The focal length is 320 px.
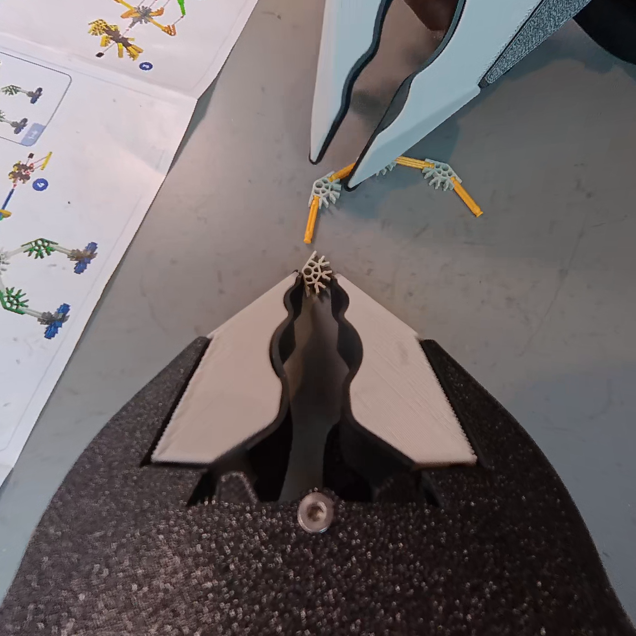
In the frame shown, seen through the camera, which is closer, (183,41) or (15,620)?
(15,620)

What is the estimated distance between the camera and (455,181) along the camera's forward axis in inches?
6.63

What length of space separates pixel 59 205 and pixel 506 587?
20.8 centimetres

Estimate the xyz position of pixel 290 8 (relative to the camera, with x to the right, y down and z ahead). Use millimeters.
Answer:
(-16, -188, 188)

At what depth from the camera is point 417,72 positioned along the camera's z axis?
0.121m

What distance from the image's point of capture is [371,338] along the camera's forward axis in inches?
3.83

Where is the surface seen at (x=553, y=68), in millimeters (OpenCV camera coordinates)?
(148, -157, 193)

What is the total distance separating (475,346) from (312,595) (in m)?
0.137

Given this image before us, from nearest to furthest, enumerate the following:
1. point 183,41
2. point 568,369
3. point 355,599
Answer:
point 355,599
point 568,369
point 183,41

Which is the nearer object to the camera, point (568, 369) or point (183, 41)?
point (568, 369)

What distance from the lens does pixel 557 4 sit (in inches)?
4.08

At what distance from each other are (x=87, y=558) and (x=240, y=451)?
27mm

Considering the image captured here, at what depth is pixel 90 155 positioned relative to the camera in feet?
0.525

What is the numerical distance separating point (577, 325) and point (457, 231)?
0.077 metres

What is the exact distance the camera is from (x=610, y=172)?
0.180 meters

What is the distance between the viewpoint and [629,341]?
16.0 cm

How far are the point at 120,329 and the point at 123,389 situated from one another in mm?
27

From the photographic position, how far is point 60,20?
0.570 ft

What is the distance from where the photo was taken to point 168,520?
0.052 metres

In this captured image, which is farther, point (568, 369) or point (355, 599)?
point (568, 369)

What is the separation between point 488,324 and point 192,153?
17.6 centimetres

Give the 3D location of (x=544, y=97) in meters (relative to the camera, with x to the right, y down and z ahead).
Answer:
(0.138, -0.135, 0.188)

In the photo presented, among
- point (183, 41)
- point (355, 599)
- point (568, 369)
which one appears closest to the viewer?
point (355, 599)
